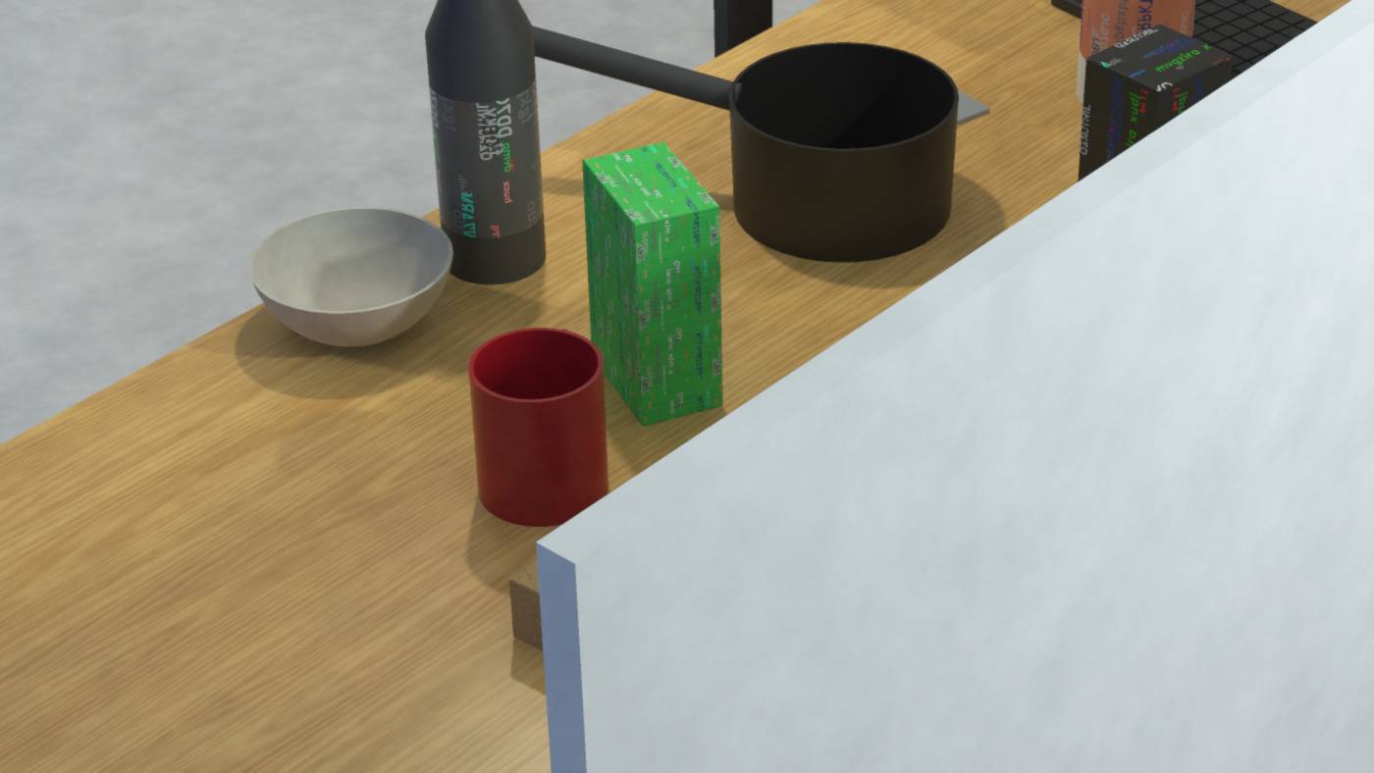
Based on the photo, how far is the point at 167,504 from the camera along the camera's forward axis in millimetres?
1777

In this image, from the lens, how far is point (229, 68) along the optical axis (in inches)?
151.20

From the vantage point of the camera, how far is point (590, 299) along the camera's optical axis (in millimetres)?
1880

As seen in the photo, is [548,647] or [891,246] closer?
[548,647]

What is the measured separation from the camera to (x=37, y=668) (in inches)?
64.66

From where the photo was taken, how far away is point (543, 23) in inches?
154.97

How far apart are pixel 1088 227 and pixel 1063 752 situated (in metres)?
0.31

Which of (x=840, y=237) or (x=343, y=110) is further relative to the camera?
(x=343, y=110)

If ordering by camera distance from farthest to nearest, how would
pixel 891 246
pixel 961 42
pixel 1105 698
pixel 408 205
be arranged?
1. pixel 408 205
2. pixel 961 42
3. pixel 891 246
4. pixel 1105 698

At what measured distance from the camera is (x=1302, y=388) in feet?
4.73

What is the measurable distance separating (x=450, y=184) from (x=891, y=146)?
0.32 meters

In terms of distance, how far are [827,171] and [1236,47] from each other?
0.46 meters

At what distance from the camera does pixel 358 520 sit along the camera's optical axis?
1758 millimetres

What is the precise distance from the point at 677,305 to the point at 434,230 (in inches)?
9.66

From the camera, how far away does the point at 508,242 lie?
6.478 feet

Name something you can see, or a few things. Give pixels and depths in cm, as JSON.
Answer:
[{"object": "mug", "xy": [539, 438], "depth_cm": 171.0}, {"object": "bowl", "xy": [351, 273], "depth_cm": 198.6}]

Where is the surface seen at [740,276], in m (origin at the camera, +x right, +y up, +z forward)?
(0.039, 0.081, 1.995)

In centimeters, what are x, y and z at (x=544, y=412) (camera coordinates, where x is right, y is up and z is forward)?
(-8.9, -1.6, 169.9)
